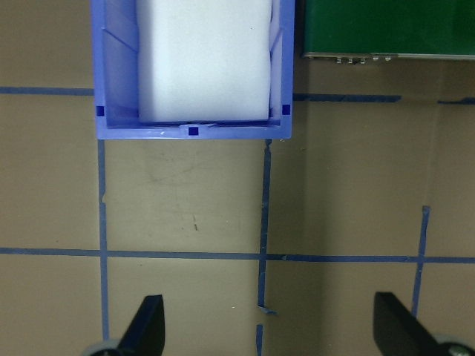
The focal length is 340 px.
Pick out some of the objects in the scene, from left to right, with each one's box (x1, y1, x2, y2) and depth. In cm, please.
1. blue plastic bin: [91, 0, 295, 139]; 36.0 cm
2. white foam sheet: [137, 0, 272, 122]; 44.1 cm
3. green box: [304, 0, 475, 60]; 40.0 cm

